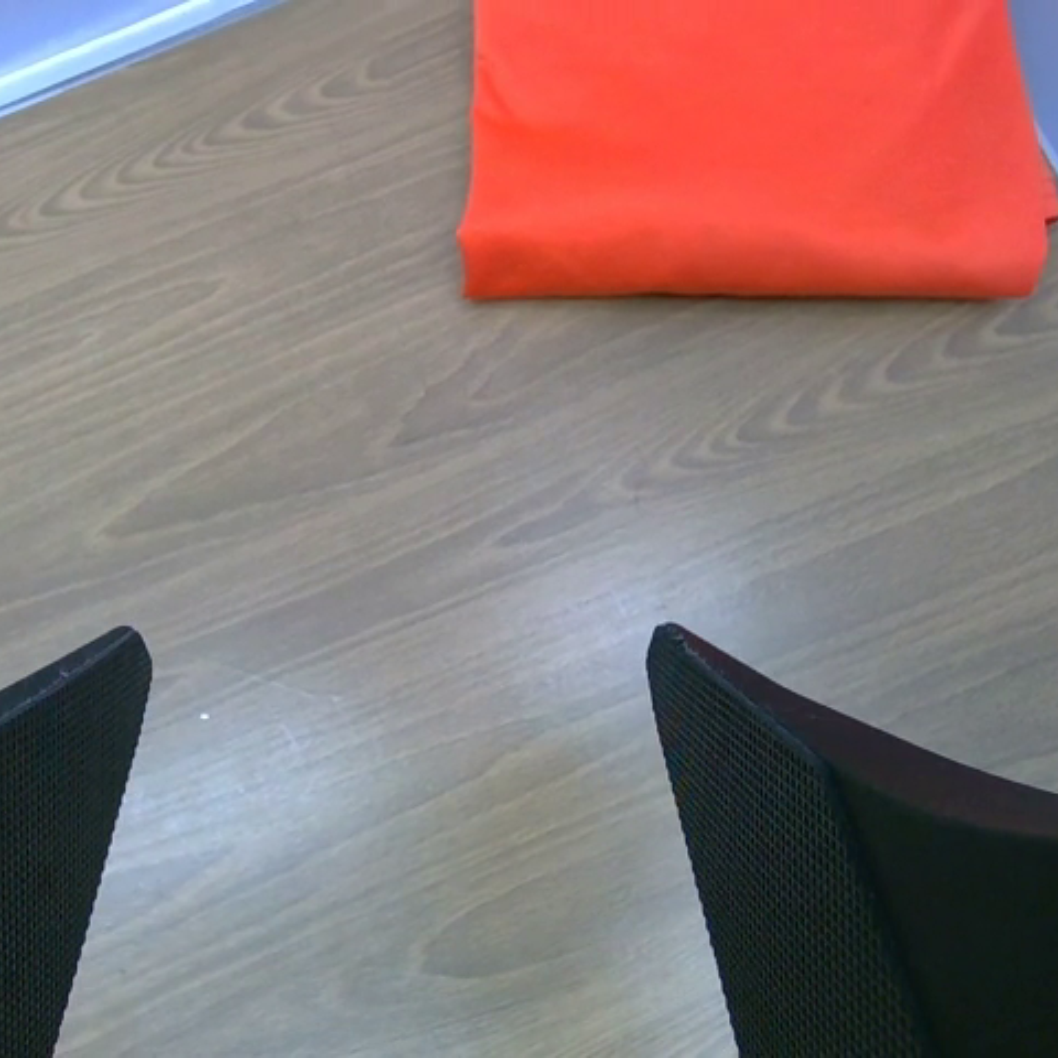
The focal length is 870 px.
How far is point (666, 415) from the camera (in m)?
0.364
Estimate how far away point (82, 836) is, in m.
0.124
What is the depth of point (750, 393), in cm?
36.2
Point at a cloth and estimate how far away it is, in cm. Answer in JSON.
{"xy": [673, 144], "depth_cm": 35.7}
